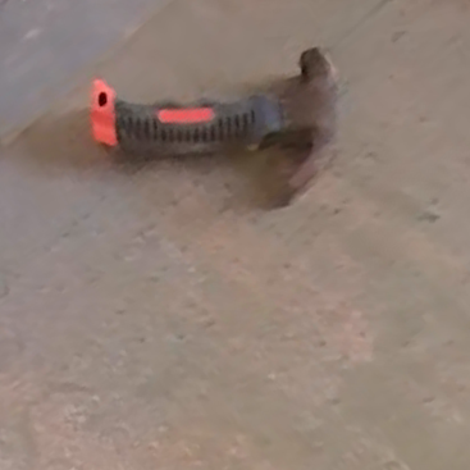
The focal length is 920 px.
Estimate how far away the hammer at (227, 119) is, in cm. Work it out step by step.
Edge pixels: (91, 134), (338, 97)
Real size parallel to the image plane ≈ 16.1 cm
Size in the image = √((338 − 91)² + (134 − 97)²) = 250 px
Distance from the camera = focal length × real size / size in the image = 920 × 16.1 / 250 = 59.2 cm
